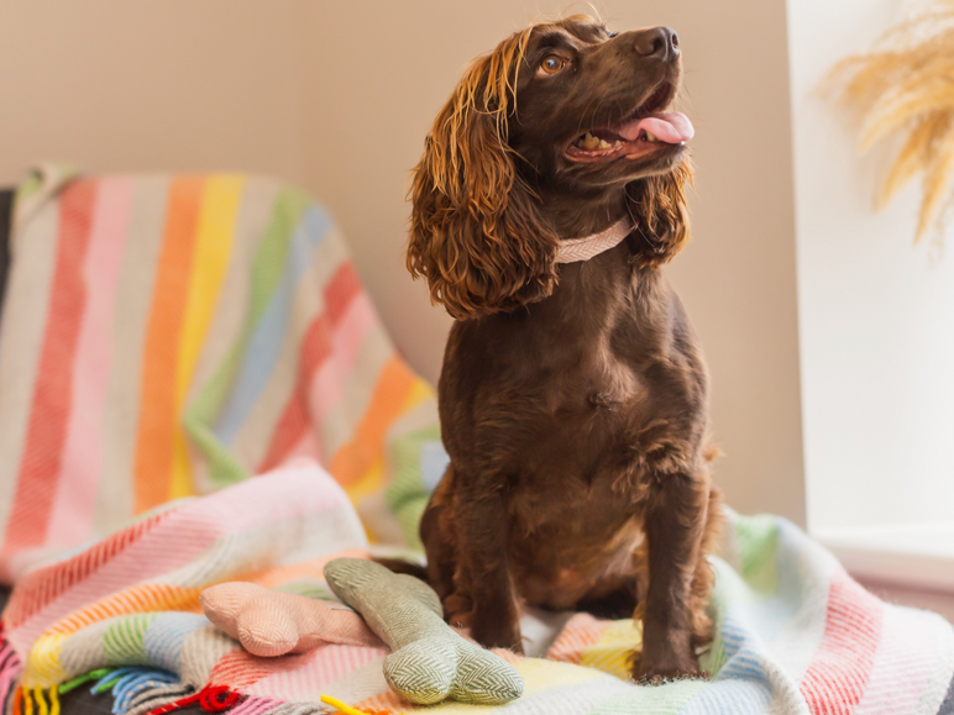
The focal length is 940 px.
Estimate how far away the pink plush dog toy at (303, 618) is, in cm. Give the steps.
Endpoints: (199, 597), (384, 644)
Real size ≈ 21.8 cm
Apparent size = √((384 − 199)² + (644 − 597)²) = 191 px
Distance = focal length × real size / apparent size = 940 × 21.8 / 191 = 107.3 cm
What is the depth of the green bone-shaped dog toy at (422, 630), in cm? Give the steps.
Endpoints: (338, 558), (489, 704)
Real size ≈ 21.1 cm
Apparent size = √((489 − 338)² + (704 − 558)²) = 210 px
Distance = focal length × real size / apparent size = 940 × 21.1 / 210 = 94.4 cm
